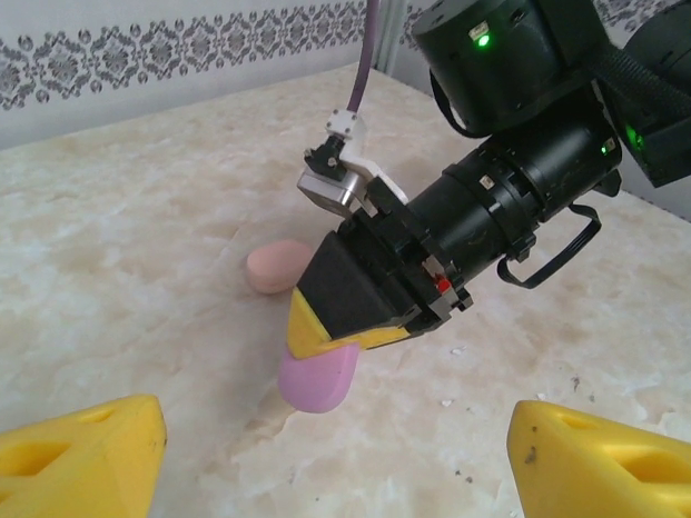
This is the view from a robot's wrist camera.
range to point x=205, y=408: 12 inches
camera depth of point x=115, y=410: 3 inches
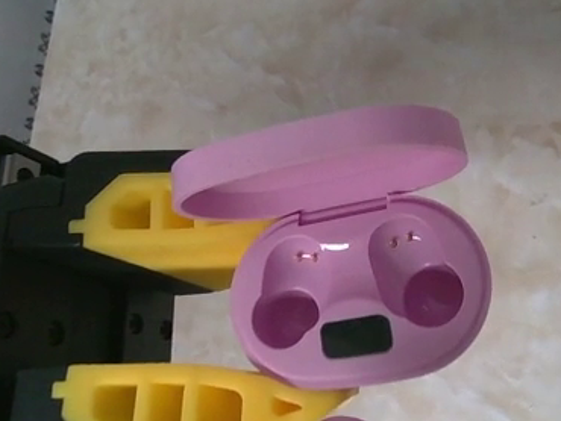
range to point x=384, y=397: 14 inches
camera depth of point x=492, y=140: 14 inches
